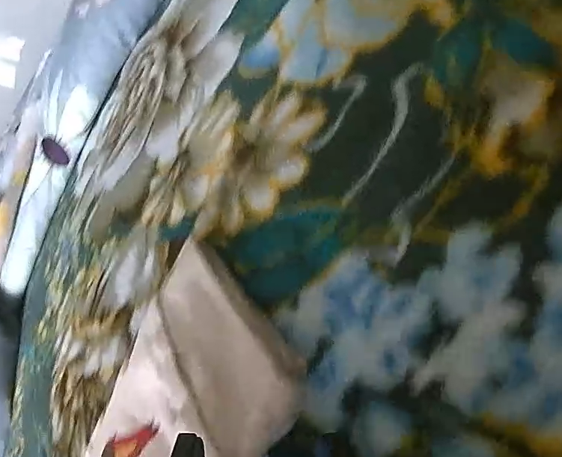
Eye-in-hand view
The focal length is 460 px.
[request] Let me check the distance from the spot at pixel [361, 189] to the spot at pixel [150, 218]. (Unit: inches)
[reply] 6.4 in.
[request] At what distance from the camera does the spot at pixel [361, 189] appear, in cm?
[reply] 14.9 cm.
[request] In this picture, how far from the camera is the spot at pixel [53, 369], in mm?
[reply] 332 mm.
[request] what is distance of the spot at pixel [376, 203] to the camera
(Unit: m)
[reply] 0.141 m.
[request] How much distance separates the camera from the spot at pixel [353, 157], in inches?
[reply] 6.2 in.
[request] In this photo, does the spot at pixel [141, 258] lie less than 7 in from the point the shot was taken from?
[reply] Nope.
